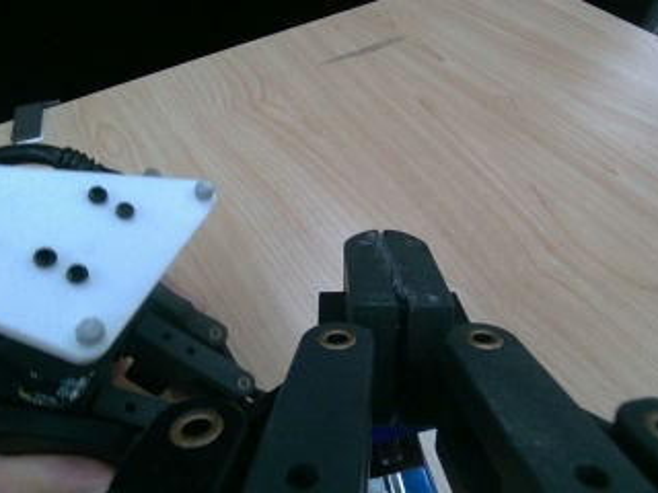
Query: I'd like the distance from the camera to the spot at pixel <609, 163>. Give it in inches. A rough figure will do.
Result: 12 inches
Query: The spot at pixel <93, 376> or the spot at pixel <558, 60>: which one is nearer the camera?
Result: the spot at pixel <93, 376>
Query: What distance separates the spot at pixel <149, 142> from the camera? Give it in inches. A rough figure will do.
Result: 13 inches
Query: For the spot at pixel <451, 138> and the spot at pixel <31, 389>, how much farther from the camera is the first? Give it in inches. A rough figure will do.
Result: 7 inches
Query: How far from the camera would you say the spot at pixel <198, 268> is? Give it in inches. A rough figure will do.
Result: 11 inches
